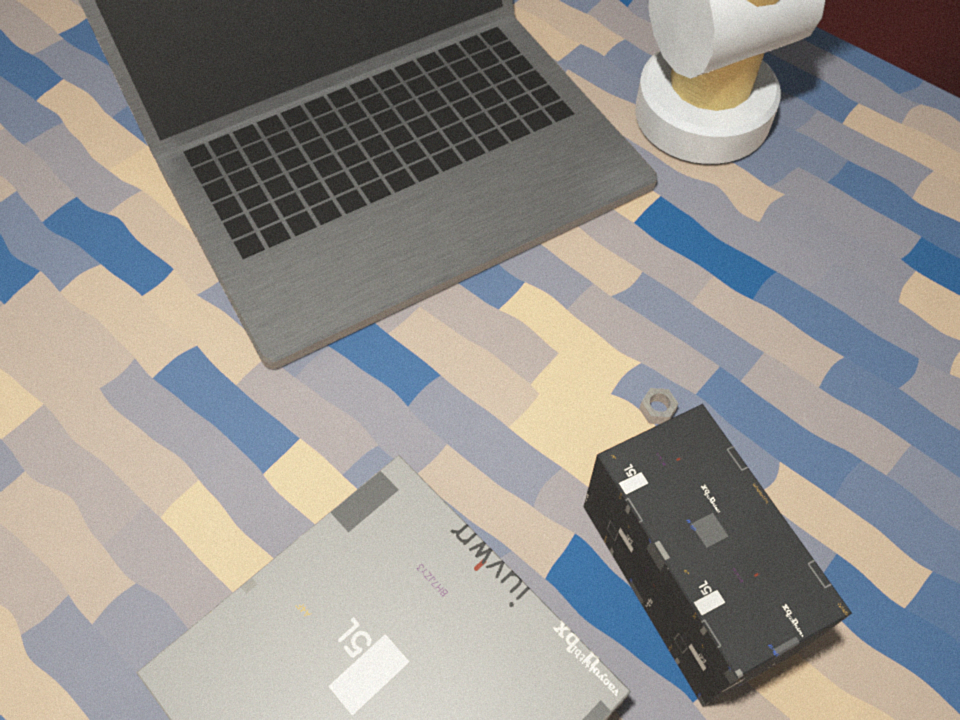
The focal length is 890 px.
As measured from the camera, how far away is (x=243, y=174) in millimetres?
627

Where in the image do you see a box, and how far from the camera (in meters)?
[383,628], 0.441 meters

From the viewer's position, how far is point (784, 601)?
1.348 feet

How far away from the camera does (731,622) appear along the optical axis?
0.41 m

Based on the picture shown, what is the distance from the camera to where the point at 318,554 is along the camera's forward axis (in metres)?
0.46

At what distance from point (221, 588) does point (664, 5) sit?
1.494ft

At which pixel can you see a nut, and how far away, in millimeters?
(662, 398), 544 millimeters

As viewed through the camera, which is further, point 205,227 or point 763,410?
point 205,227

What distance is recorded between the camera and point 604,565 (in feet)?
1.63

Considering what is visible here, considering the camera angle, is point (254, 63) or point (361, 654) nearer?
point (361, 654)

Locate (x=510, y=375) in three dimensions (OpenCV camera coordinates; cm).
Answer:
(1.9, 1.0, 55.8)

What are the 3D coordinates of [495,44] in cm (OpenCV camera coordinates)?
(1.2, -24.7, 69.6)

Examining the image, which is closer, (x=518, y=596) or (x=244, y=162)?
(x=518, y=596)

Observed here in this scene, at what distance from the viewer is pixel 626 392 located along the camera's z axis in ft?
1.81

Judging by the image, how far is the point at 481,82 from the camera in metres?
0.67

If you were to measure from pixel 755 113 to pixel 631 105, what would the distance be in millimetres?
97

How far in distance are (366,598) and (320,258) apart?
0.24 m

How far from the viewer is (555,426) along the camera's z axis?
540mm

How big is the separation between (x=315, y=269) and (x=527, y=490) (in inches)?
8.02
